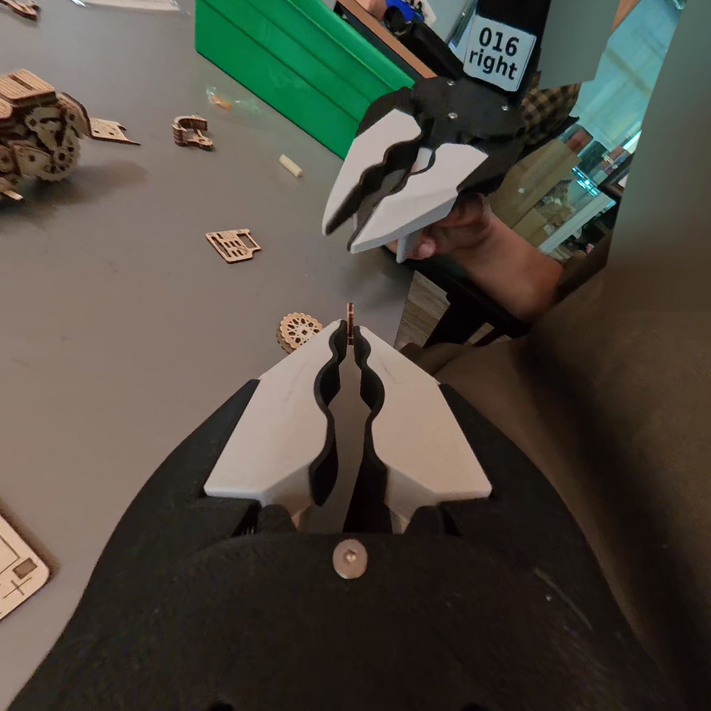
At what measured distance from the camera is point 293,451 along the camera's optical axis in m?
0.073

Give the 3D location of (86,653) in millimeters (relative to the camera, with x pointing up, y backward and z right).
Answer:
(-43, -43, -39)

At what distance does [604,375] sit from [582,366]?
0.055 feet

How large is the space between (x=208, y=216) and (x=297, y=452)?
0.227 m

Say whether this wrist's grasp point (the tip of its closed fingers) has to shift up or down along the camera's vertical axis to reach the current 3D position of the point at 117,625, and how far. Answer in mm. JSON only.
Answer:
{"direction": "down", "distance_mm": 55}

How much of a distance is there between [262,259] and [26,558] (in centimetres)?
19.9

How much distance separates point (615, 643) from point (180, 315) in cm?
20.2

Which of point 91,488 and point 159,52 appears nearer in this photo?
point 91,488

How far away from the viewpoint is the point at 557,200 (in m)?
3.643

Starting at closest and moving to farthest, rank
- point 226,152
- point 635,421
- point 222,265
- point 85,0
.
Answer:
point 635,421
point 222,265
point 226,152
point 85,0

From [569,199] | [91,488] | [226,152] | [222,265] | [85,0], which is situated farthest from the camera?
[569,199]

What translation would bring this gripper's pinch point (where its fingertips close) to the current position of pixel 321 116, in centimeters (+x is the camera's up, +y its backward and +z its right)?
(30.3, -24.4, -4.5)

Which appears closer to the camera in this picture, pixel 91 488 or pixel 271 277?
pixel 91 488

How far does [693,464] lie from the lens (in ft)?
0.403

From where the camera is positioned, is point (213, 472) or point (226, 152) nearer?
point (213, 472)

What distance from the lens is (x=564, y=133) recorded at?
3789 mm

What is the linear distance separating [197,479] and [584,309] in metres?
0.260

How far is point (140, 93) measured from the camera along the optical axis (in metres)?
0.272

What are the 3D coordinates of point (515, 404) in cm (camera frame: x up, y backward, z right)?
(-3.5, -21.2, 11.4)

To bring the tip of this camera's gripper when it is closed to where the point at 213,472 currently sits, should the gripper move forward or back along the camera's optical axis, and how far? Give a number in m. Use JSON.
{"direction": "back", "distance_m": 0.085}

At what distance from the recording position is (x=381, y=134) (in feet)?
0.556

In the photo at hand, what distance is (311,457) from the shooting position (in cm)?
7.1

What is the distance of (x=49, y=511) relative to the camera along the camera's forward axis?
0.107 metres

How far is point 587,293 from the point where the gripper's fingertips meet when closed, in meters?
0.195

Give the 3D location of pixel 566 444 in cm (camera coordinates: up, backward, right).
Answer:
(-5.1, -17.3, 12.2)

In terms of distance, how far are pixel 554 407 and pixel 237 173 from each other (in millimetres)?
326

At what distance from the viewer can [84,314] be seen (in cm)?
14.8
